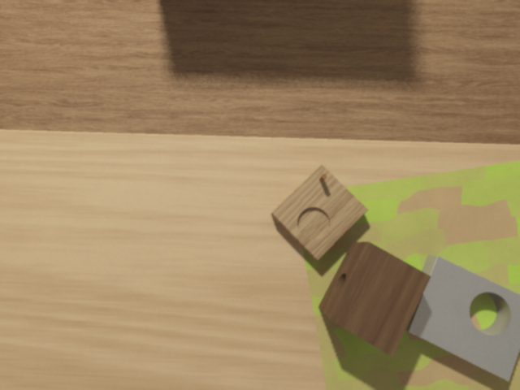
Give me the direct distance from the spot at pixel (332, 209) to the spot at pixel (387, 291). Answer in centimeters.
8.5 cm
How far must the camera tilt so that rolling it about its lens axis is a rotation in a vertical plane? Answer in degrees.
81 deg
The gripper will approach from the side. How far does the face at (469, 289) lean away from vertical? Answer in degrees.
90 deg
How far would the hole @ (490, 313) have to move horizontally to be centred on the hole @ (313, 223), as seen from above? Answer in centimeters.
17.4 cm
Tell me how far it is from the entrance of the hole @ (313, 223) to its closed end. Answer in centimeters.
0.3 cm
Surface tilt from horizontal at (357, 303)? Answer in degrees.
0 deg
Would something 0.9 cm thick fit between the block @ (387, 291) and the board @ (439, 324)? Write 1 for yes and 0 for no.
1
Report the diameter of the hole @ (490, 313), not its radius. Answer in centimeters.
3.7 cm
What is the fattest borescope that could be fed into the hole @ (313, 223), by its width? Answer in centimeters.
3.1 cm
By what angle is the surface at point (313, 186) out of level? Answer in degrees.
0 deg
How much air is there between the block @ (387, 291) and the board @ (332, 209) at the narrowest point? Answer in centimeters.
1.3 cm
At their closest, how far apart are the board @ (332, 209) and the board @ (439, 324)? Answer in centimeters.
7.4 cm
